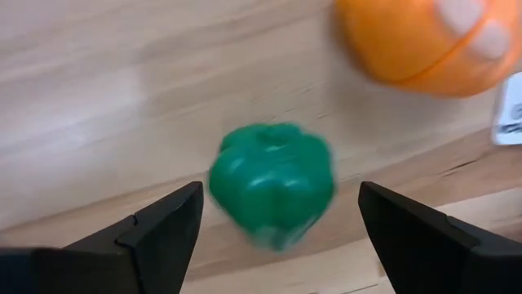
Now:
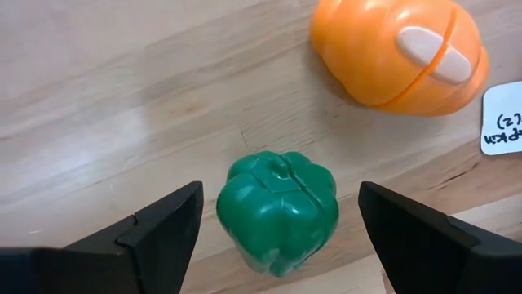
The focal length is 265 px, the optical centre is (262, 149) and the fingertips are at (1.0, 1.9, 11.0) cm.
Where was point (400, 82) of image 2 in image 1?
[430, 54]
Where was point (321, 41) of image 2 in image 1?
[347, 5]
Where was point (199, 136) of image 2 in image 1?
[201, 102]
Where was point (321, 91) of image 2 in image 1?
[339, 61]
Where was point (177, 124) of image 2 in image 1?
[178, 87]
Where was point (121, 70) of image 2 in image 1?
[121, 22]
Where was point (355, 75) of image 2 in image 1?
[381, 44]
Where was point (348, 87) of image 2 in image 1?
[370, 58]
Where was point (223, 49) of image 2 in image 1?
[237, 7]
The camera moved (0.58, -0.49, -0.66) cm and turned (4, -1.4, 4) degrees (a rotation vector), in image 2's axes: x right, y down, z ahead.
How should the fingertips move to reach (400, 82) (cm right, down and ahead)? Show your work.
Match in image 1: (430, 54)
Lens distortion: small
Without the rotation = (430, 54) rotated by (-4, 1.4, -4) degrees = (429, 62)
Disparity in x = 429 - 400 = 29 px
Pixels from centre = 429 - 262 = 167 px
Depth = (focal length * move right - pixels from centre * move ahead) / disparity = (265 * 0.58 - 167 * (-0.66)) / 29 = (153.7 - (-110.22)) / 29 = 263.92 / 29 = 9.1 cm
Right of the camera = (x - centre x) * depth / focal length = (400 - 262) * 9.1 / 265 = 4.7 cm
Down from the camera = (y - centre y) * depth / focal length = (82 - 149) * 9.1 / 265 = -2.3 cm
From the fingertips = (right, down, depth) - fingertips = (4.7, -2.3, 9.1) - (1.0, 1.9, 11.0) = (3.7, -4.2, -1.9) cm
Between the fingers? no
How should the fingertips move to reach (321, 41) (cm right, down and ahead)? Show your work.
Match in image 1: (347, 5)
Lens distortion: small
Without the rotation = (347, 5) rotated by (-4, 1.4, -4) degrees = (342, 22)
Disparity in x = 342 - 321 = 21 px
Pixels from centre = 342 - 262 = 80 px
Depth = (focal length * move right - pixels from centre * move ahead) / disparity = (265 * 0.58 - 80 * (-0.66)) / 21 = (153.7 - (-52.8)) / 21 = 206.5 / 21 = 9.8 cm
Right of the camera = (x - centre x) * depth / focal length = (321 - 262) * 9.8 / 265 = 2.2 cm
Down from the camera = (y - centre y) * depth / focal length = (41 - 149) * 9.8 / 265 = -4.0 cm
From the fingertips = (right, down, depth) - fingertips = (2.2, -4.0, 9.8) - (1.0, 1.9, 11.0) = (1.2, -5.9, -1.2) cm
Between the fingers? no
